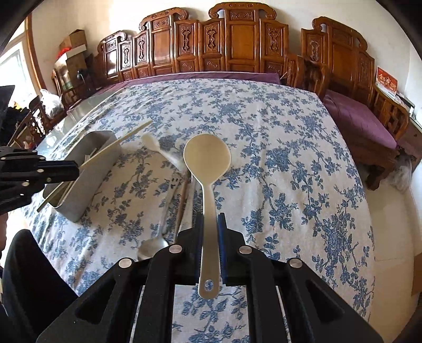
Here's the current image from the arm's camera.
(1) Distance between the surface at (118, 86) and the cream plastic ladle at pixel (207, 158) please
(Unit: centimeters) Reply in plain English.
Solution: My estimate is 165.0 cm.
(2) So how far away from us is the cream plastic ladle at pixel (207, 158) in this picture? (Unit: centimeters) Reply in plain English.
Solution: The depth is 17.9 cm.
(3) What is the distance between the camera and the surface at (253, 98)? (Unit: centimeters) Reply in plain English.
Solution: 45.8 cm.
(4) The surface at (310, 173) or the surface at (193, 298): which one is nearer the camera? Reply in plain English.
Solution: the surface at (193, 298)
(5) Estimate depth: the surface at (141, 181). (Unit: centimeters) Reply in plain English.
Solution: Its depth is about 27.4 cm.
